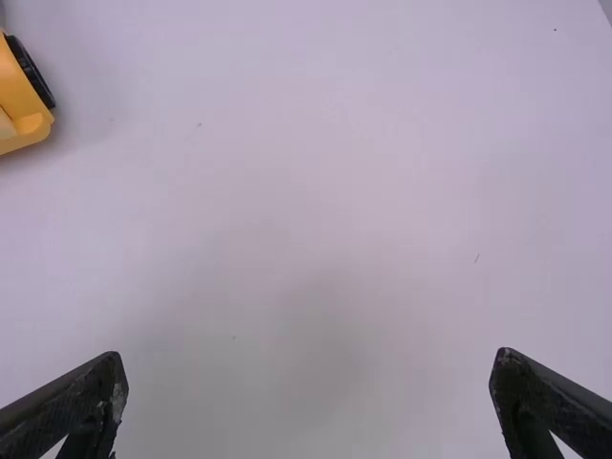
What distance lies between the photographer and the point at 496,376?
0.09 m

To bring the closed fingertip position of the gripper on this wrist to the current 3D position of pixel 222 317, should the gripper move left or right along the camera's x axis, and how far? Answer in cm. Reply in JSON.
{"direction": "left", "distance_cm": 3.8}

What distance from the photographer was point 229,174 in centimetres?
17.3

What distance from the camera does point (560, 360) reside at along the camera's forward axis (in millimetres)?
217

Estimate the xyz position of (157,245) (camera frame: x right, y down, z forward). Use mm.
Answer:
(-64, 5, 159)

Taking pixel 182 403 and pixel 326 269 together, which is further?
pixel 326 269

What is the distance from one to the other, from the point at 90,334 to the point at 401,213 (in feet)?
0.50

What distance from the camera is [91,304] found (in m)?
0.15

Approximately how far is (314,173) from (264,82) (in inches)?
2.00

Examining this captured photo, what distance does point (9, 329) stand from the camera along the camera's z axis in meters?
0.14

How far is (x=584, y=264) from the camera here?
0.766 ft

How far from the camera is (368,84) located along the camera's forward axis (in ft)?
0.66

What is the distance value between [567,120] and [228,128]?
223mm

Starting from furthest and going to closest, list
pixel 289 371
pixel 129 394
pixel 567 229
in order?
pixel 567 229
pixel 289 371
pixel 129 394

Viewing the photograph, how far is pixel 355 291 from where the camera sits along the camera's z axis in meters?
0.18

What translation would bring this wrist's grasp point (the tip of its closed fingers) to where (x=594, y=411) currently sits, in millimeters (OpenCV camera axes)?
(48, -5, -32)

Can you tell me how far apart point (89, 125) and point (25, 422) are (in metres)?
0.13

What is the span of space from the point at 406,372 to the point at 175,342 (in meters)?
0.11

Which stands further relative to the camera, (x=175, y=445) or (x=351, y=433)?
(x=351, y=433)

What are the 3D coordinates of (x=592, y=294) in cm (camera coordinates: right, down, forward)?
(17.8, 3.8, 23.2)

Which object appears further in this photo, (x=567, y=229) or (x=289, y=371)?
(x=567, y=229)

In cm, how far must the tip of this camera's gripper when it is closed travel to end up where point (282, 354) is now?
7.7

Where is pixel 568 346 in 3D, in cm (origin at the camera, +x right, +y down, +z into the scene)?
(15.5, 6.7, 22.0)

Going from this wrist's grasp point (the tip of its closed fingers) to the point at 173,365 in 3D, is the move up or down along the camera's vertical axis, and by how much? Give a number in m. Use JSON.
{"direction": "down", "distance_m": 0.020}

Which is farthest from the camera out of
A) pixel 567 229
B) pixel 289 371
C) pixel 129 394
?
pixel 567 229

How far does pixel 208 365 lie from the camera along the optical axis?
0.521 feet

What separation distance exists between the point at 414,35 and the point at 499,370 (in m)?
0.20
